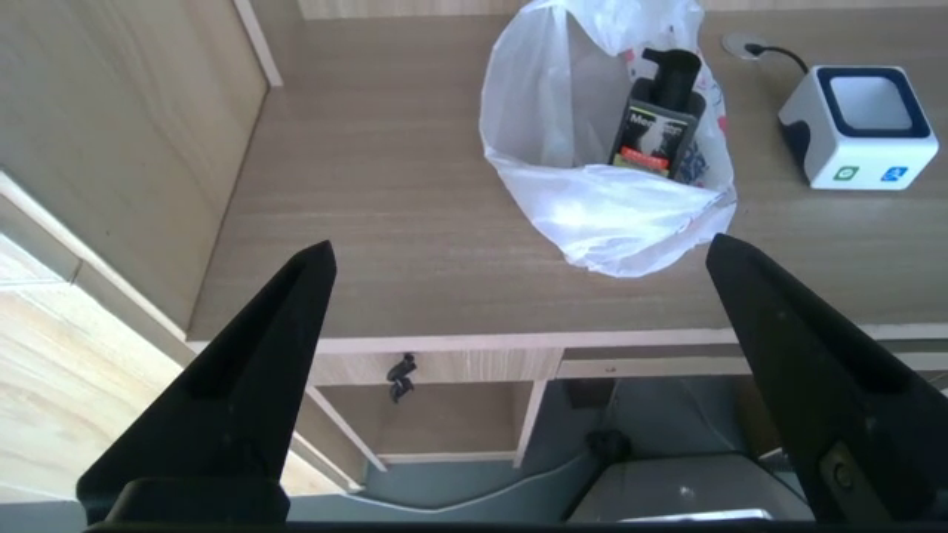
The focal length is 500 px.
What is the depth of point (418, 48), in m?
0.611
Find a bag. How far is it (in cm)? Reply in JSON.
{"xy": [624, 216], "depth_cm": 38.6}
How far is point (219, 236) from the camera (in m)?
0.451
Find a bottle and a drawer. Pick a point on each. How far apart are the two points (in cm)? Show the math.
Bottle: pixel (662, 105), depth ≈ 39.8 cm
Drawer: pixel (471, 364), depth ≈ 48.1 cm
Gap across the image ≈ 27.2 cm
Depth gap = 48.1 − 39.8 = 8.3 cm
Total distance = √(gap across the image² + depth gap²) = √(27.2² + 8.3²) = 28.4 cm
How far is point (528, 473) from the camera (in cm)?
100.7
